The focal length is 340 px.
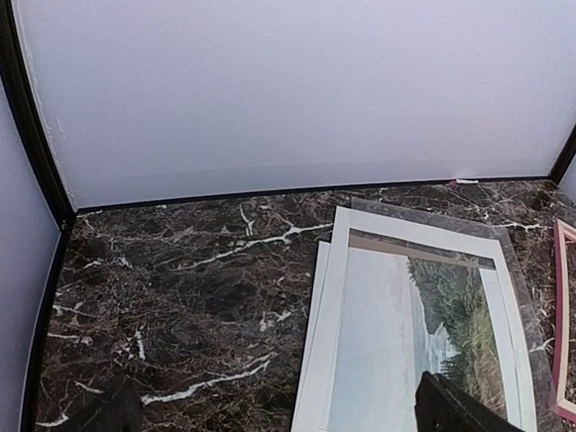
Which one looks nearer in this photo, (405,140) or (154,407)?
(154,407)

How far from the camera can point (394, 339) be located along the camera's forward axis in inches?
15.06

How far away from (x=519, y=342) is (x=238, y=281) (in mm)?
405

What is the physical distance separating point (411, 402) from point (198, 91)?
484mm

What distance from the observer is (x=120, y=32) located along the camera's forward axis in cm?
36.6

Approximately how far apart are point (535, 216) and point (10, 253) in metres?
0.935

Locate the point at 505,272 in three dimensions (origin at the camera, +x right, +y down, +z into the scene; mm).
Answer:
(354, 90, 472)

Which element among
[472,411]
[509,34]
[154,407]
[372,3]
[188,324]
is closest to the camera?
[472,411]

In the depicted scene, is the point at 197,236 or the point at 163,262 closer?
the point at 163,262

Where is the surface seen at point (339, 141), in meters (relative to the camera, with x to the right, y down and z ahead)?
(0.087, -0.126, 0.561)

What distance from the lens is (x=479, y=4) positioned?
1.406 ft

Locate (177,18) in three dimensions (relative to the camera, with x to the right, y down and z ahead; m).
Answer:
(-0.140, -0.258, 0.376)

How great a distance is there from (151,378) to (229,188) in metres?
0.341

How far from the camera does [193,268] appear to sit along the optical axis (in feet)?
1.454

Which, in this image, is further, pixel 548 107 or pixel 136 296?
pixel 548 107

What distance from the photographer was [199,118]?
1.573 ft

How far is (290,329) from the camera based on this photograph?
1.276 feet

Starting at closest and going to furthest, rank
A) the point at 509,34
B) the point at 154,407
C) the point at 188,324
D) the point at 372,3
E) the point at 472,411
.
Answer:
the point at 472,411 < the point at 154,407 < the point at 188,324 < the point at 372,3 < the point at 509,34

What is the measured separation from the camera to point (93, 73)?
39.2 cm

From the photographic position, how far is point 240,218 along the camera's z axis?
0.522 m

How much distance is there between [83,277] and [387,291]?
417 mm

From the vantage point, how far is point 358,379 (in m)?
0.342

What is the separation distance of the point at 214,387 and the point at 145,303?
14.3cm
